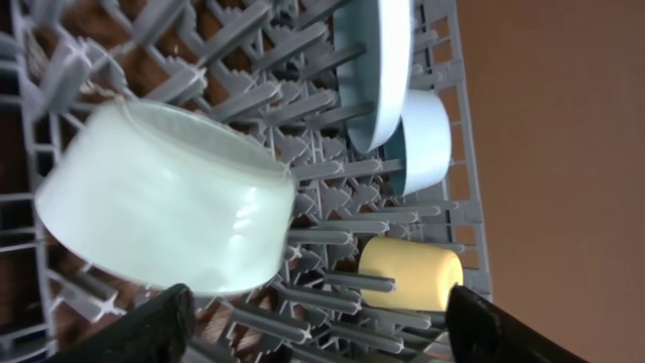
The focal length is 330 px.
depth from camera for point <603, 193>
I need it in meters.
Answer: 0.453
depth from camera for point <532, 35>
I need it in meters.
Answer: 0.477
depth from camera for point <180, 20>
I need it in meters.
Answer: 0.244
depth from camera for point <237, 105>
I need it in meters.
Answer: 0.240
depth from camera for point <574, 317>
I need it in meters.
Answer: 0.493
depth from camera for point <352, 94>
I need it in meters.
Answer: 0.327
